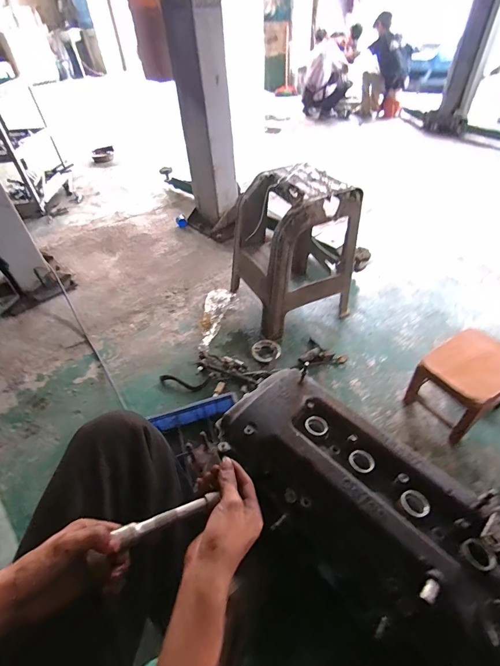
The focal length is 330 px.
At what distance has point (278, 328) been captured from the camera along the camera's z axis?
149.9cm

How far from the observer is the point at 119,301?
1793 millimetres

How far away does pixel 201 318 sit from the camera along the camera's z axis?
1.662 m

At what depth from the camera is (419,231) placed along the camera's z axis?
7.576 feet

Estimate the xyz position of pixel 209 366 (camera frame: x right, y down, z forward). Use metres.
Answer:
(-0.174, 0.144, 1.422)

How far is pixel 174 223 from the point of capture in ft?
7.755

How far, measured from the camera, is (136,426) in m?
0.463

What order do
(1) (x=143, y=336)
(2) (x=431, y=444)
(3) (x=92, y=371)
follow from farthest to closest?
1. (1) (x=143, y=336)
2. (3) (x=92, y=371)
3. (2) (x=431, y=444)

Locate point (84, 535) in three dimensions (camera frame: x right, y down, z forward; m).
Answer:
(-0.162, 0.198, 0.325)

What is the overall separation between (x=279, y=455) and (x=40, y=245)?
233.3 centimetres

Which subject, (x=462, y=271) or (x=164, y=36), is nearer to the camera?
(x=164, y=36)

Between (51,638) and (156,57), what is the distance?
2.334 m

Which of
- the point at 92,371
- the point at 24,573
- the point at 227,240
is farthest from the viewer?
the point at 227,240

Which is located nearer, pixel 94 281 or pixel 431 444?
pixel 431 444

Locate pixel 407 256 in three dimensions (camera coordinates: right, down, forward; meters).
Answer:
(0.980, -0.475, 2.069)

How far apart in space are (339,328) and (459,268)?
3.149 feet

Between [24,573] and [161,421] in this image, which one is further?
[161,421]

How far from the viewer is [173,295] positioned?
5.894ft

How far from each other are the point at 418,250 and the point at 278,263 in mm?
1286

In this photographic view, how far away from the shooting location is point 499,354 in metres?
1.156

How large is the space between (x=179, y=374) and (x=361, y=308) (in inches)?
38.81

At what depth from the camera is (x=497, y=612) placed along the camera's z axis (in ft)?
1.231

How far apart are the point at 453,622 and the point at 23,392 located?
5.056 ft
